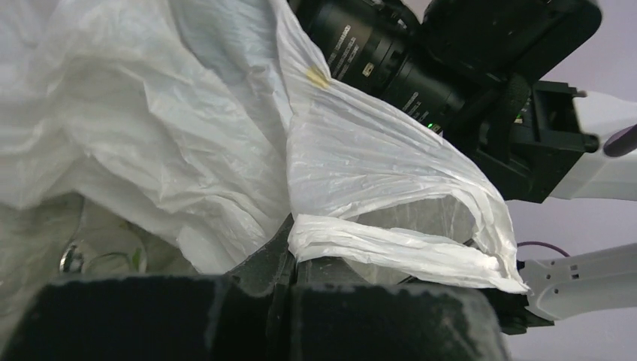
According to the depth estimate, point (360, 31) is 17.5 centimetres from the camera.
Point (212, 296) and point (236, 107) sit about 13.6 centimetres from each other.
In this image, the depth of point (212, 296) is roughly 3.3 centimetres.
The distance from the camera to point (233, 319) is 3.8 centimetres.
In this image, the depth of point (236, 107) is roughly 15.7 centimetres.
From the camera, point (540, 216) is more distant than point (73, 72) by 49.8 centimetres.
